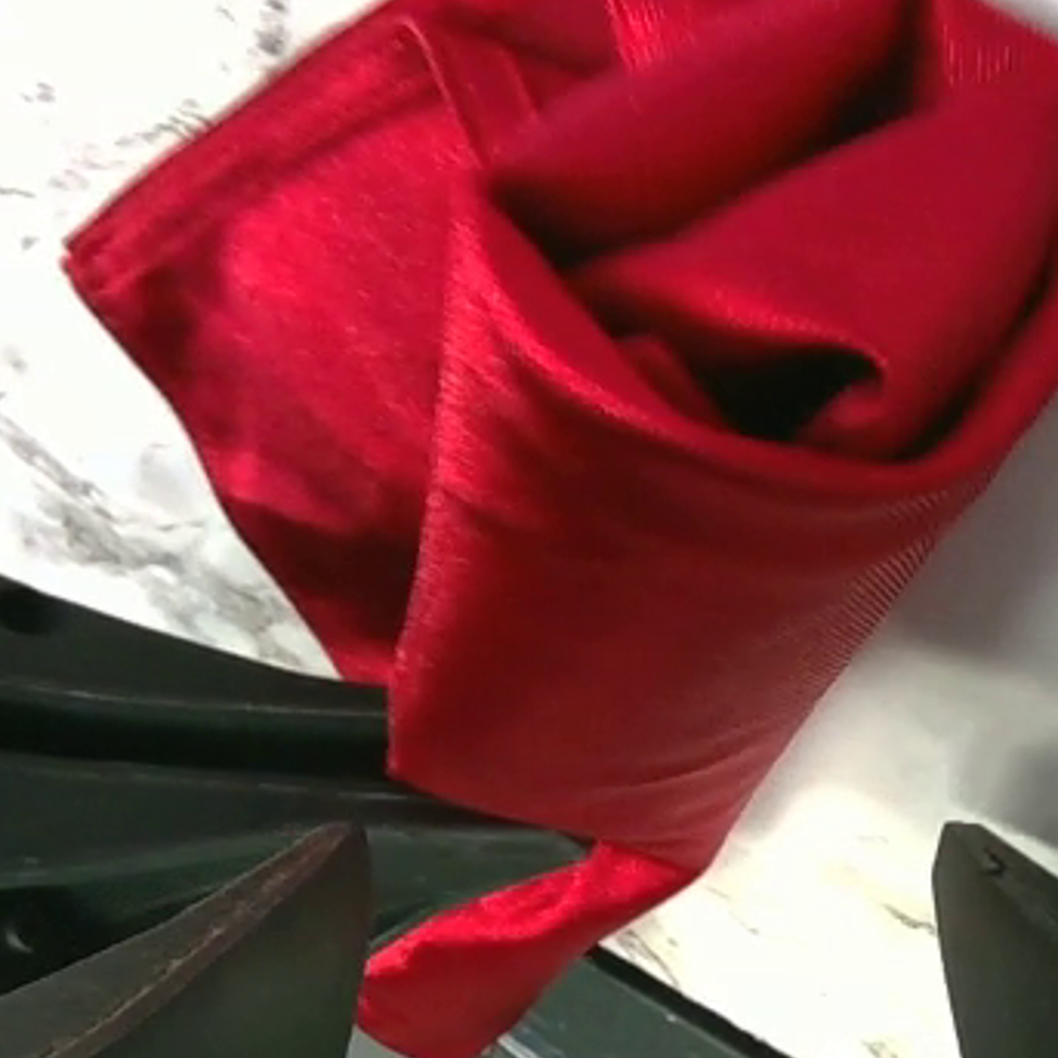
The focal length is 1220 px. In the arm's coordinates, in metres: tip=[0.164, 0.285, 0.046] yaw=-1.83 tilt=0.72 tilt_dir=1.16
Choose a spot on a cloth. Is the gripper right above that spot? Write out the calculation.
Cloth: pixel (590, 325)
Going straight down, the gripper lands at: (688, 819)
Gap right in the image ≈ 0.005 m (measured in the arm's xy plane; from this camera angle, the point appears left of the landing spot)
Gap up in the image ≈ 0.075 m
Image right, in the arm's axes = (cos(yaw), sin(yaw)) = (cos(-1.83), sin(-1.83)) = (-0.256, -0.967)
Image up, in the arm's axes = (-sin(yaw), cos(yaw)) = (0.967, -0.256)
Move = gap right * image right + gap up * image up = 0.005 * (-0.256, -0.967) + 0.075 * (0.967, -0.256) = (0.071, -0.024) m
New position = tip + move = (0.164, 0.285) + (0.071, -0.024) = (0.235, 0.261) m
Length of the move = sqrt(0.071^2 + (-0.024)^2) = 0.075 m
Lined up (within 0.02 m)? 0.075 >= 0.02, so no
